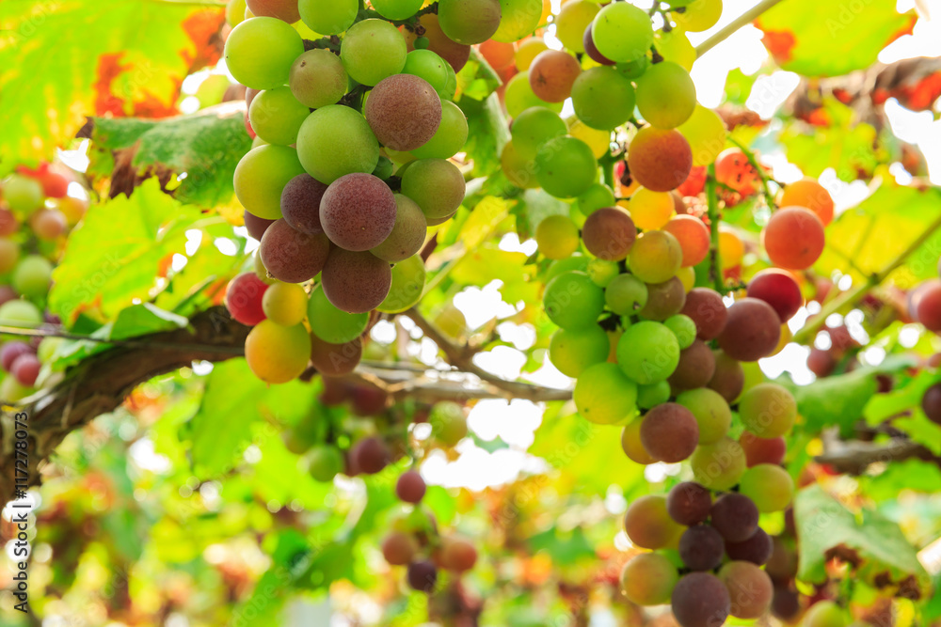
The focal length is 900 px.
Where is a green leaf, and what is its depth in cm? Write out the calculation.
Pixel: (850, 540)
Endpoints: (794, 517), (926, 574)
Apparent size = sqrt((926 - 794)**2 + (574 - 517)**2) = 144 px
Physical size ~ 5.5 cm
Distance = focal length * physical size / apparent size = 900 * 5.5 / 144 = 34.4 cm
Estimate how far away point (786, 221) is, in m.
0.31
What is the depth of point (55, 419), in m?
0.33
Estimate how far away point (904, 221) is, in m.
0.40
